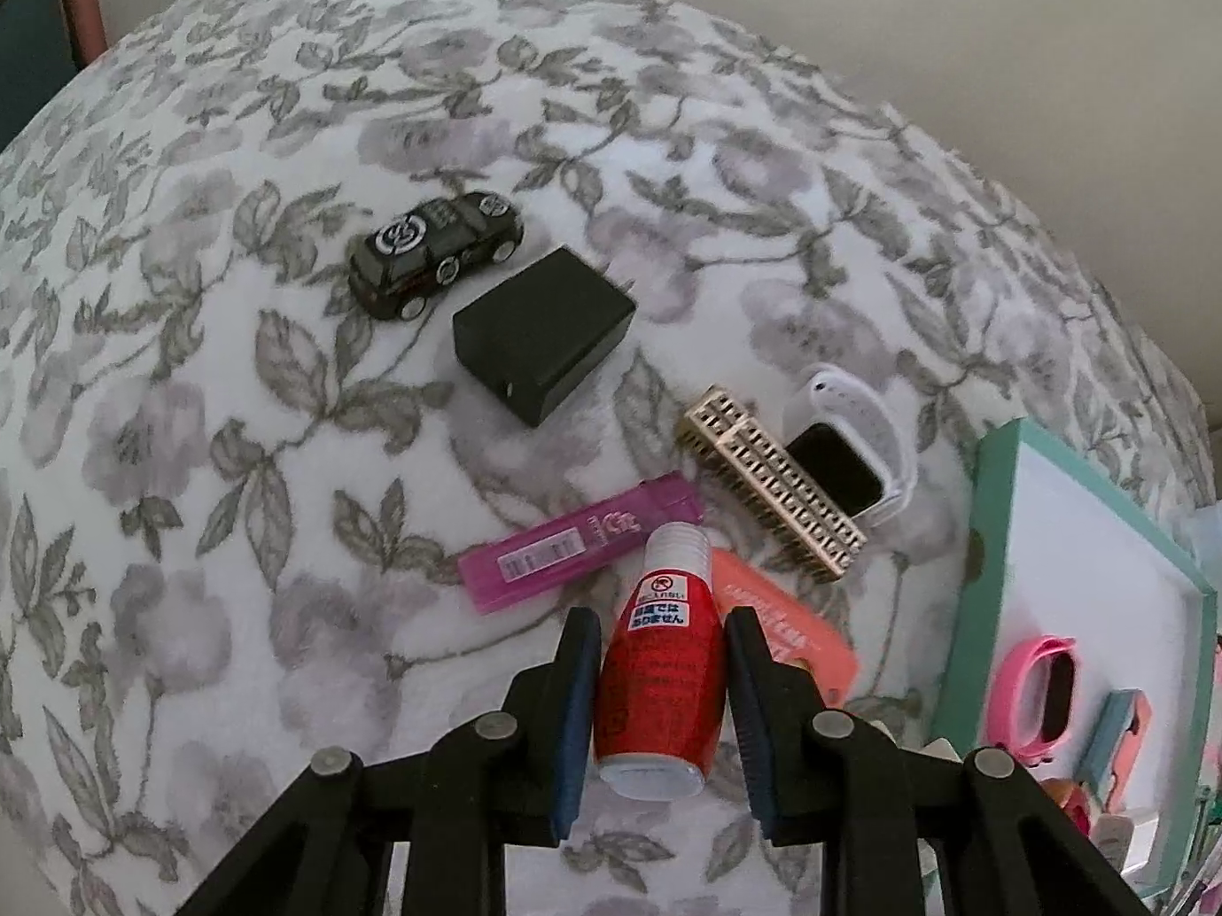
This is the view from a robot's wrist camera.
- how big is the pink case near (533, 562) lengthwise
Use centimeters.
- 8cm
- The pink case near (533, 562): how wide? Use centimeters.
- 2cm
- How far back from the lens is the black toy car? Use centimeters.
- 17cm
